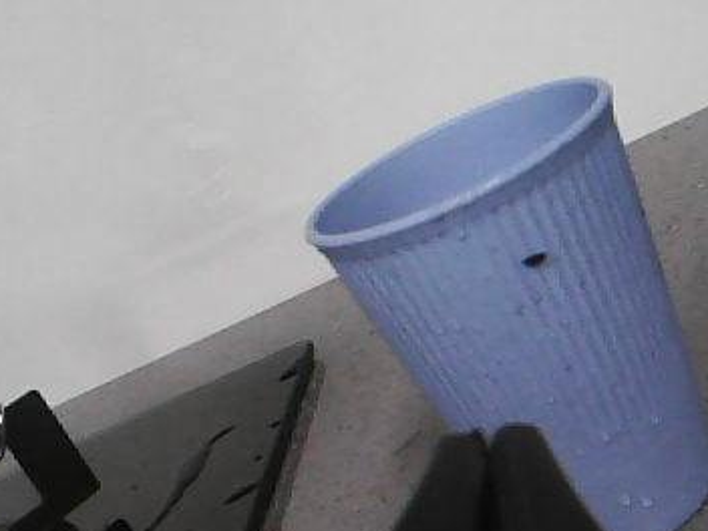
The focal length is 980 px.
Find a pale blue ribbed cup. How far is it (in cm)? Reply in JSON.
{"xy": [495, 246], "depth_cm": 20.7}
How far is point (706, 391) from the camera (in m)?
0.297
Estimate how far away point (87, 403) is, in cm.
57.9
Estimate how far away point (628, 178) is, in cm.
23.0
